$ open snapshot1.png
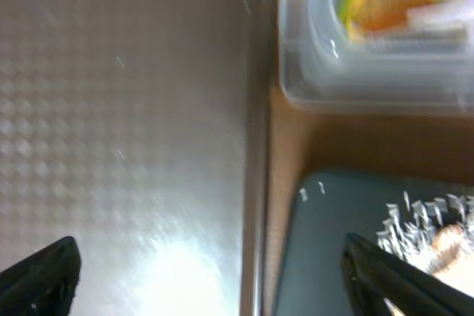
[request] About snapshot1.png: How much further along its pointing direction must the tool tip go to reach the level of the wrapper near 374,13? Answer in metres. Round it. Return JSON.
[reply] {"estimate_m": 0.12}
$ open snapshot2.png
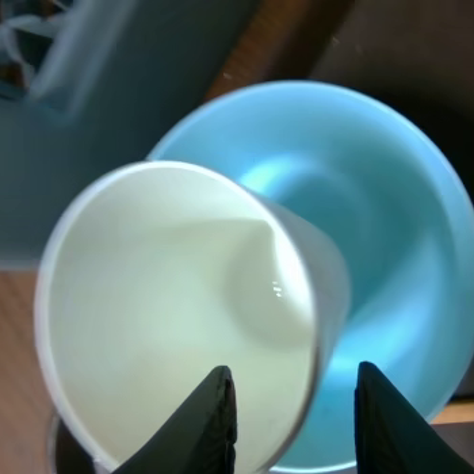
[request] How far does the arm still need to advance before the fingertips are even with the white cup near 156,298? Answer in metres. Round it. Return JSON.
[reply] {"estimate_m": 0.04}
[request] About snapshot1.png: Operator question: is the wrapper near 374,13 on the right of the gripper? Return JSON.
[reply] {"estimate": true}
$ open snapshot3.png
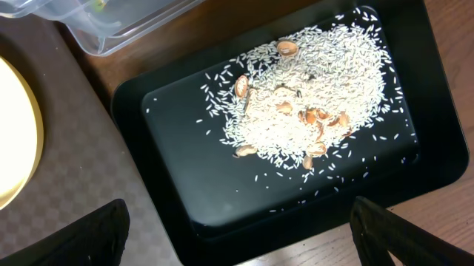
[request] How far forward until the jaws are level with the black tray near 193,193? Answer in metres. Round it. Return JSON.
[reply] {"estimate_m": 0.13}
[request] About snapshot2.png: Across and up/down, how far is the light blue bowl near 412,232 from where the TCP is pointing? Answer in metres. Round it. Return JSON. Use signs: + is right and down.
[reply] {"right_m": 0.04, "down_m": -0.01}
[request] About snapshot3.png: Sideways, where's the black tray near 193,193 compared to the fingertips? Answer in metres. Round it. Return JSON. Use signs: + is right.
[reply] {"right_m": -0.04}
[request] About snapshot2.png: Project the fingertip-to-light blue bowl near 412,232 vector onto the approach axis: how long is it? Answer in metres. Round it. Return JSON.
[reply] {"estimate_m": 0.07}
